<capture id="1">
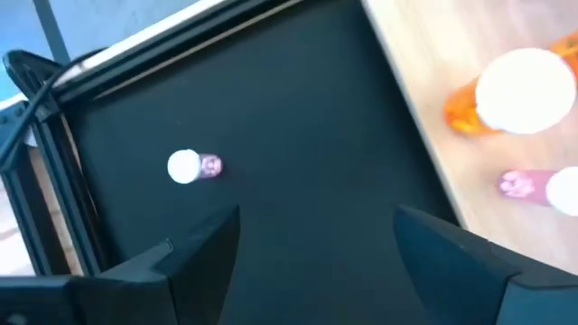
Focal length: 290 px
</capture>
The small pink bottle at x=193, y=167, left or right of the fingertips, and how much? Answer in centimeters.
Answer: About 9.0 cm to the left, I think.
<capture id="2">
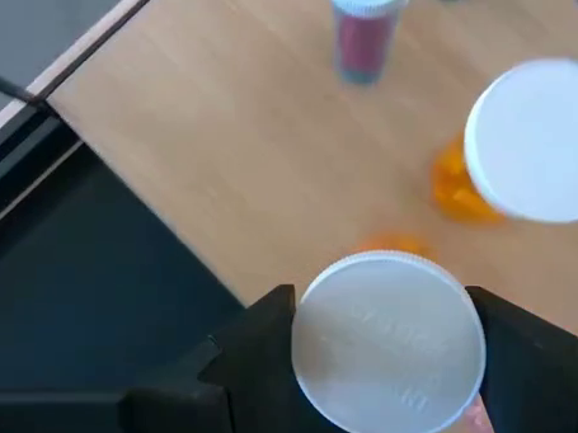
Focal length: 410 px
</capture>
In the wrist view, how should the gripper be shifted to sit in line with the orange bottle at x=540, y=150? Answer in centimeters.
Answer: Just 4.4 cm to the right and 3.8 cm up.
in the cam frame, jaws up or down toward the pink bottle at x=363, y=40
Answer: Up, in the camera frame.
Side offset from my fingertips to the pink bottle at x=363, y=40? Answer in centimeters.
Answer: 0.3 cm to the left, roughly.
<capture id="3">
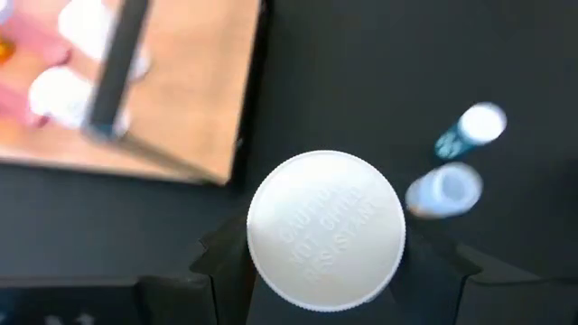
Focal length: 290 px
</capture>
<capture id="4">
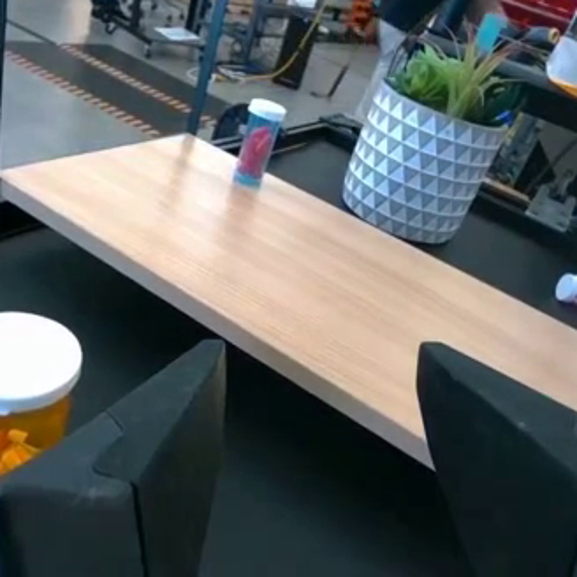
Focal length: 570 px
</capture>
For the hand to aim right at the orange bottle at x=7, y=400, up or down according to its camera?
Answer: Down.
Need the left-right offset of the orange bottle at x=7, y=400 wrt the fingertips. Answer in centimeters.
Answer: Estimate: 9.4 cm to the left.
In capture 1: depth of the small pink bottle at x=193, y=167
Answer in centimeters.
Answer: The camera is 23.5 cm from the small pink bottle at x=193, y=167.
